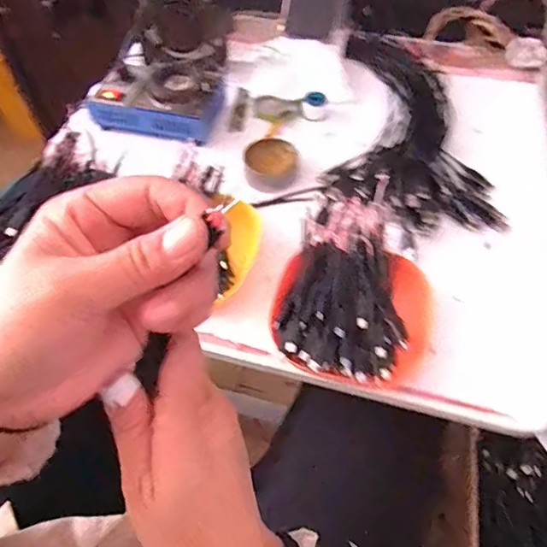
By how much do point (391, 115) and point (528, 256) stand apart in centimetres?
24.8

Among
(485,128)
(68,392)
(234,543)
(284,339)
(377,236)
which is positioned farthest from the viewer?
(485,128)

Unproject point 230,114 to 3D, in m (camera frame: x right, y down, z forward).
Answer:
(-0.057, -0.209, 0.630)

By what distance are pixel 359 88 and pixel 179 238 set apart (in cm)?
53.9

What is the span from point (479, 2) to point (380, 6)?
0.453ft

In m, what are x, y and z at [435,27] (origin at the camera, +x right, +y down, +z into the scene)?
(0.236, -0.359, 0.700)

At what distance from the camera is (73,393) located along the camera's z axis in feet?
0.68

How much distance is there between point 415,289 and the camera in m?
0.44

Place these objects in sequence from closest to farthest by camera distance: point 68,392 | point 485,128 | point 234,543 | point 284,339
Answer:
point 68,392
point 234,543
point 284,339
point 485,128

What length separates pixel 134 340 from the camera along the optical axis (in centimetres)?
21.3

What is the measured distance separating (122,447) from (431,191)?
0.42m

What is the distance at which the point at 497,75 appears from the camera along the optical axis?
2.184 feet

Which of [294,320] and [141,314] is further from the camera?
[294,320]

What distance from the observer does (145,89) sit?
1.915 ft

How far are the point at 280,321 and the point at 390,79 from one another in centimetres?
42.9

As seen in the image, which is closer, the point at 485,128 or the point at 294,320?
the point at 294,320

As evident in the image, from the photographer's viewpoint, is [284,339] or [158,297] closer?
[158,297]

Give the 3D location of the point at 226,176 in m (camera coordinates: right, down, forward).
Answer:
(-0.052, -0.108, 0.534)

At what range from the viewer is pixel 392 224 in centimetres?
47.5

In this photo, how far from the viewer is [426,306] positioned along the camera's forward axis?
43.9 cm

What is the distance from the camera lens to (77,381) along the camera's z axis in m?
0.20

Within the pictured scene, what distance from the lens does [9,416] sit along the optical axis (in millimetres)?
202

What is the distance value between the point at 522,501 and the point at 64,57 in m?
1.18
